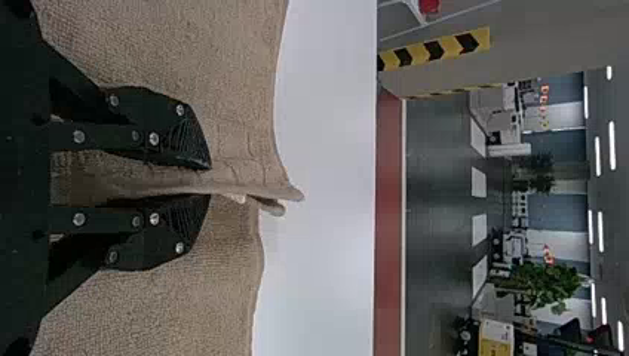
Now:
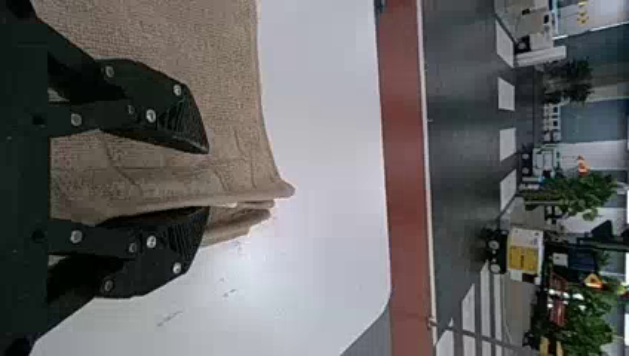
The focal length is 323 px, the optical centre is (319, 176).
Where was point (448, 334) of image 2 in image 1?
out of view
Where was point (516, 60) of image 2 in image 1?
[488, 151]
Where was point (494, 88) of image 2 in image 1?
[468, 176]
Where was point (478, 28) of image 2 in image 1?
[455, 123]
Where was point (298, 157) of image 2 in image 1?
out of view
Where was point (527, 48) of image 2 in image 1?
[497, 141]
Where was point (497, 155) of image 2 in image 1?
[470, 240]
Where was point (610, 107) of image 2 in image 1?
[572, 199]
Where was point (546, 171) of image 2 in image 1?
[515, 258]
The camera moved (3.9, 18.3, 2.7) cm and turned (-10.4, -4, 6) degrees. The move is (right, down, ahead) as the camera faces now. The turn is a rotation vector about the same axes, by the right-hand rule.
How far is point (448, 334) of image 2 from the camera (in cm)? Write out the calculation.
Same point in image 1: out of view, so can't triangulate
Depth by eye ~ 339.4 cm
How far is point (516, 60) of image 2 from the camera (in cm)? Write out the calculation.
Same point in image 1: (488, 151)
Lens distortion: small
Corrected for the turn = (488, 151) rotated by (10.4, 4, -6) degrees = (518, 68)
Shift in y = 68 - 60 = 8 px, too small to triangulate
Depth by eye ~ 750.6 cm
